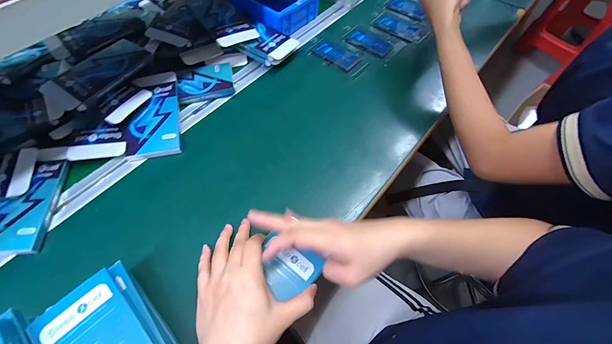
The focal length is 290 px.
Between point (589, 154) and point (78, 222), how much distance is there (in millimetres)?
598

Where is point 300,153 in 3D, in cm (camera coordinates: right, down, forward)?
(-0.8, -2.8, 42.7)

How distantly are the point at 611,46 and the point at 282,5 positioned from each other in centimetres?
58.1

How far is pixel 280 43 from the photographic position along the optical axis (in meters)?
0.521

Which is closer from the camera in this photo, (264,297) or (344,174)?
(264,297)

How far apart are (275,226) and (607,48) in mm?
474

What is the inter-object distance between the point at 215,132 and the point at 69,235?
23.2 centimetres

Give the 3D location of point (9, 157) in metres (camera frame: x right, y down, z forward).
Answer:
(-0.405, -0.019, 0.379)

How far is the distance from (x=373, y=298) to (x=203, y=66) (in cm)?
52.3

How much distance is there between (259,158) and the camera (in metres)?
0.421

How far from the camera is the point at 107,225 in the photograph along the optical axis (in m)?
0.365

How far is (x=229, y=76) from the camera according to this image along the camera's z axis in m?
0.488

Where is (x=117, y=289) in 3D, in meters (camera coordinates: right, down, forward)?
(-0.188, 0.117, 0.279)

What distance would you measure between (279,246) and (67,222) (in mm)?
300

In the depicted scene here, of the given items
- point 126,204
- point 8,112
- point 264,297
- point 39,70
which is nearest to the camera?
point 264,297

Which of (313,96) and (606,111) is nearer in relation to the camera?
(606,111)

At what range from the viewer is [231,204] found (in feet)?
1.271

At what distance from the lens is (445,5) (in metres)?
0.417

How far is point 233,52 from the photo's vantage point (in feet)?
1.766

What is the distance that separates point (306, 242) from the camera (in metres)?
0.289

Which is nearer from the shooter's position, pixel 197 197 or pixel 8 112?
pixel 197 197

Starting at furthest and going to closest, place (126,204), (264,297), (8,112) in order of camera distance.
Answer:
(8,112) > (126,204) > (264,297)

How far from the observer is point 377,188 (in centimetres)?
40.2
